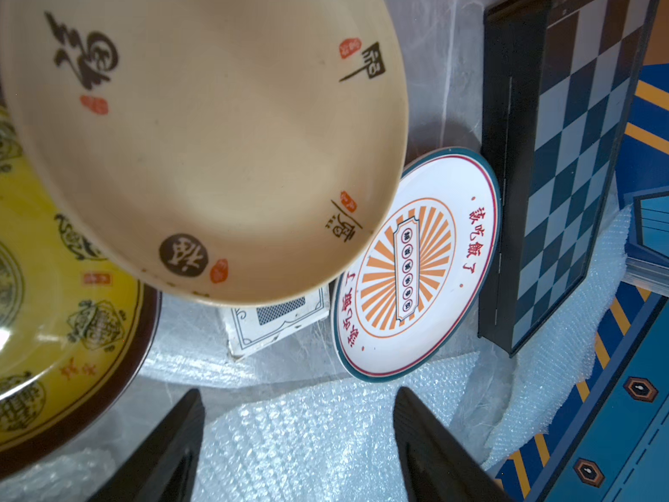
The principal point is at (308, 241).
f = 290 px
Estimate the position of the small white card with respect to the gripper's fingertips: three numbers x, y, z in millimeters, camera axes x right, y down, z forward.
-23, -7, 57

